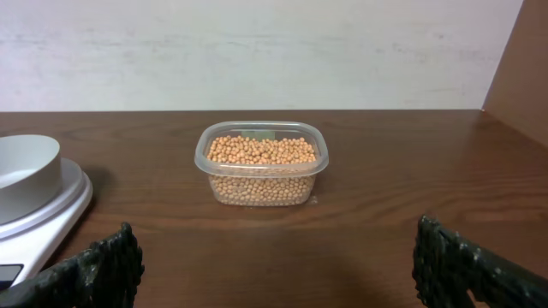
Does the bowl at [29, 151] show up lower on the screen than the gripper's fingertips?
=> no
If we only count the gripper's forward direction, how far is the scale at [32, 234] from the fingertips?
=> ~14.5 cm
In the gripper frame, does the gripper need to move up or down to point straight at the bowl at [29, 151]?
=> down
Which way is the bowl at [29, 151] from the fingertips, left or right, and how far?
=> left by 28.9 cm
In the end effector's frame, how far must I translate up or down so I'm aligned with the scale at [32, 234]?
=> down by 12.0 cm
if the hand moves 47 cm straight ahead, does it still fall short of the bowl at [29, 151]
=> no
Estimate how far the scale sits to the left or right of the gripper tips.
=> left by 24.2 cm
